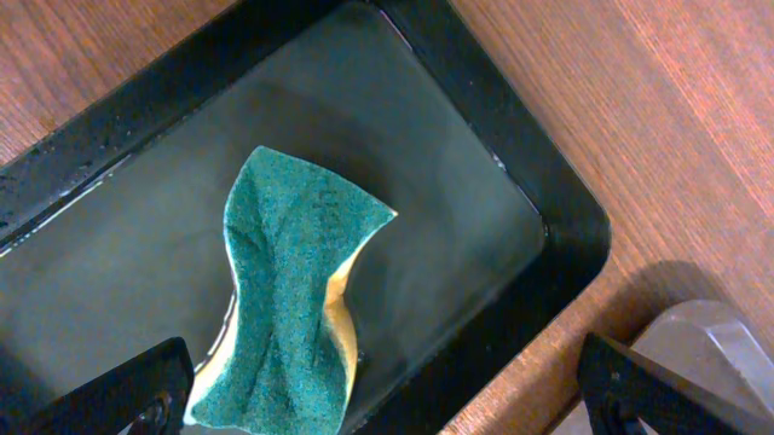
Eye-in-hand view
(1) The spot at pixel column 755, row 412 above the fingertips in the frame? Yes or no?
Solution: No.
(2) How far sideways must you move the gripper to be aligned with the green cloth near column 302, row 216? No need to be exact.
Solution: Approximately 4 cm to the left.
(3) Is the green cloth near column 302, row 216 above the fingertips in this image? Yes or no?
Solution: Yes.
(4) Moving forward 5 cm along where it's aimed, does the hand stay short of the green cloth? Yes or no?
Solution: yes
